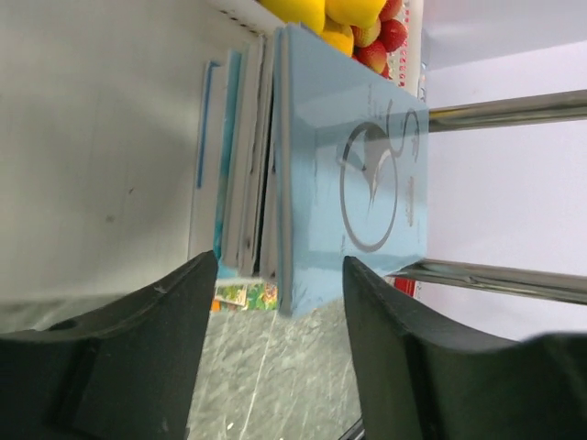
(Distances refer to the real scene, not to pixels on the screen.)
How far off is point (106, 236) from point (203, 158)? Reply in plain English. Roughly 8.2 centimeters.
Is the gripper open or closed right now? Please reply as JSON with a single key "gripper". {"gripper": "open"}
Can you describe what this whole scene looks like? A row of thin, book-like items stands upright beside a plain pale panel, with a light blue one bearing a round line design at the front. Yellow and red fruit-like objects sit at the top, and two metal bars run along the right. The dark fingers of a gripper reach in from the bottom of the view, above a grey surface.
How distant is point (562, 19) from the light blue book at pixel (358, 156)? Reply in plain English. Somewhere around 61.5 centimeters.
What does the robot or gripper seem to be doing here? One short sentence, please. It seems to be reaching for, or has just let go of, a light blue book in a row of upright books.
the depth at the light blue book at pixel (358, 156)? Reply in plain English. Roughly 23.5 centimeters from the viewpoint.
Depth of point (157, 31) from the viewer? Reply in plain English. Its depth is about 22.0 centimeters.
